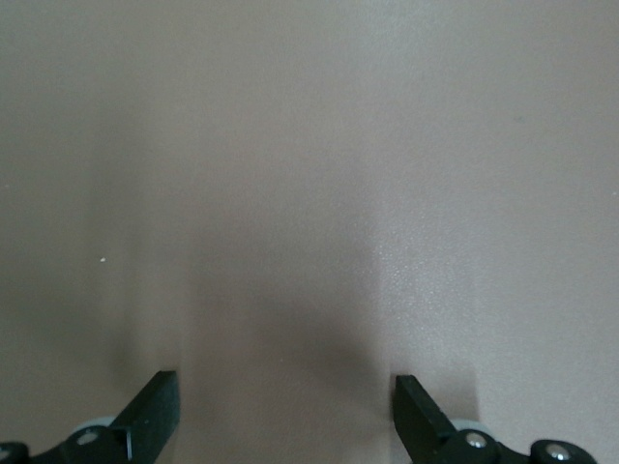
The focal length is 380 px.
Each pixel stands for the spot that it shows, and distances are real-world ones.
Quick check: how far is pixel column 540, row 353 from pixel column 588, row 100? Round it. 0.11 m.
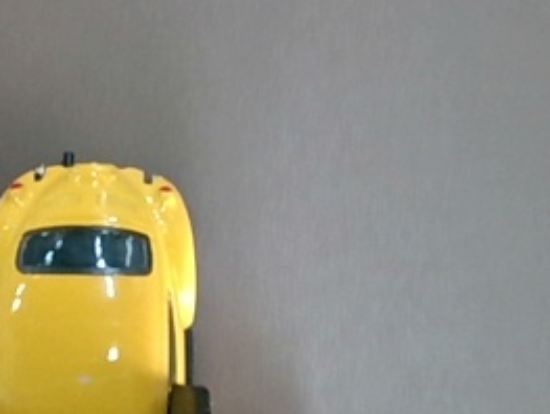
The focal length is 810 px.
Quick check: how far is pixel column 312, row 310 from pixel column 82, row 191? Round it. 0.07 m.
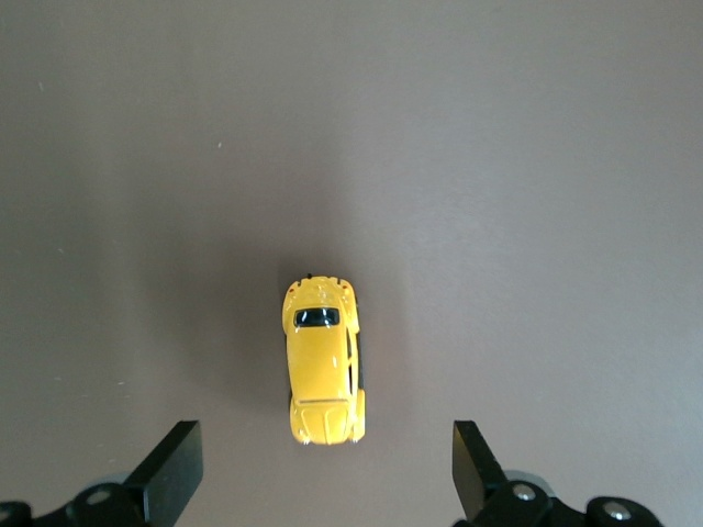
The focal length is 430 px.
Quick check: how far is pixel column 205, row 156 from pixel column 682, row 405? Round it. 0.35 m.
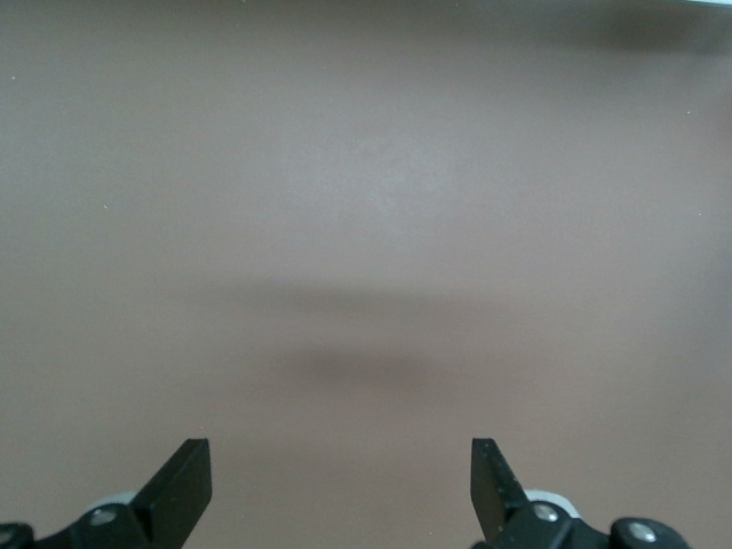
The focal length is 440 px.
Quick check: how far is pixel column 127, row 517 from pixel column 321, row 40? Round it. 0.50 m.
